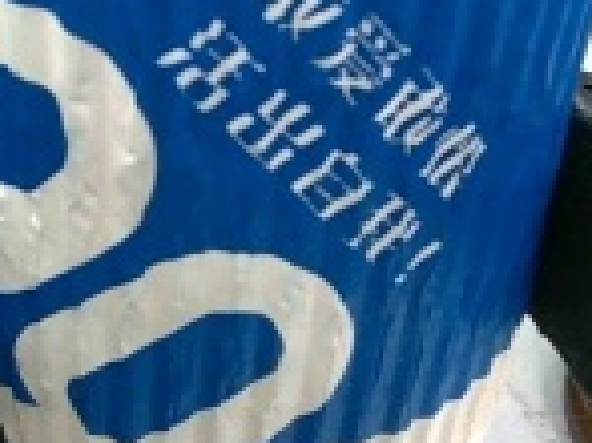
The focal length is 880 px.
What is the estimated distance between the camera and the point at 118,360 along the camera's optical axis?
7.8 centimetres

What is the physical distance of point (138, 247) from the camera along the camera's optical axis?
2.79 inches

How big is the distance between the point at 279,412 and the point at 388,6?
38 mm

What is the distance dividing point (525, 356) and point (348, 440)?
8.80 inches

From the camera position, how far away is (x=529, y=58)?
0.237ft

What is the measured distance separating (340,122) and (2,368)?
0.139 feet

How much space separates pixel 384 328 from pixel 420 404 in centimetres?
1.2

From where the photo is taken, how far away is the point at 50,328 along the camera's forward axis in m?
0.077

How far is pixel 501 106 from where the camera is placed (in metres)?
0.073

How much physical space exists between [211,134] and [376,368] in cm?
2.9

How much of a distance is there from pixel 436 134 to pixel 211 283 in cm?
2.2

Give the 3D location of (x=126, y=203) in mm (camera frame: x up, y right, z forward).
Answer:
(1, -13, 68)

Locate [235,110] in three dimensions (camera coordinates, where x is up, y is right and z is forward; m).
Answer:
(0.008, -0.005, 0.064)

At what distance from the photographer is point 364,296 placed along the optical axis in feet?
0.251

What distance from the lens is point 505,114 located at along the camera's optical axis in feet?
0.242

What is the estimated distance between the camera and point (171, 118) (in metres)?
0.064

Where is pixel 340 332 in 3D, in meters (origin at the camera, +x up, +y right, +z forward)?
(-0.009, 0.003, 0.078)

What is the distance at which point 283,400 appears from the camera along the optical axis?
81 millimetres
